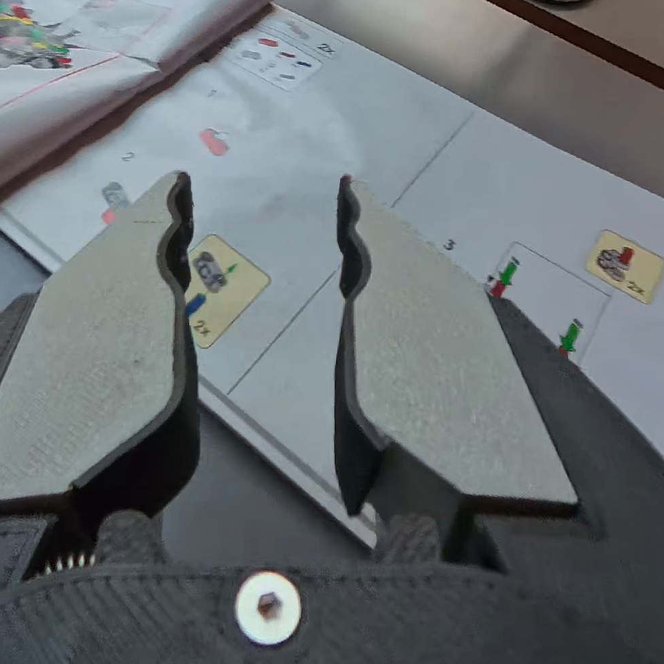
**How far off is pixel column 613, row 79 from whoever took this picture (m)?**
0.296 m.

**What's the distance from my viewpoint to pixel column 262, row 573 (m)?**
0.057 m.

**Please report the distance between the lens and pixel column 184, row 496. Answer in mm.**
167 mm.

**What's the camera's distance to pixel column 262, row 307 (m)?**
0.194 m.

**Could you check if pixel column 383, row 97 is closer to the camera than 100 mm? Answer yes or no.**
No.

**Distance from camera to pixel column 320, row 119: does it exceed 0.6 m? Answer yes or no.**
No.

